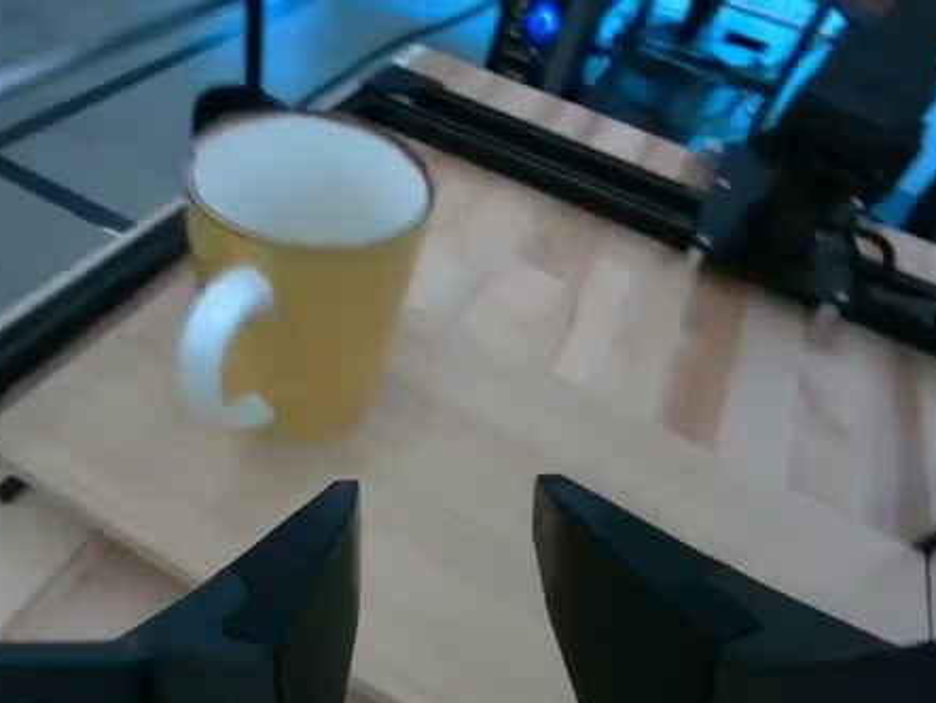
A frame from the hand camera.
If the handle at x=236, y=297 were moved farther out on its current side of the gripper, which way would it go in the image, left or right?

left

Relative to the gripper in the camera image, which side does the yellow mug at x=306, y=187 leave unoccupied, right or left?

right

If this photo were mirrored side-to-side, on which side of centre would the yellow mug at x=306, y=187 be: left or right?

right

Moving the handle at x=236, y=297 away from the photo's centre by pushing: which side is the pusher on, left or right?

right

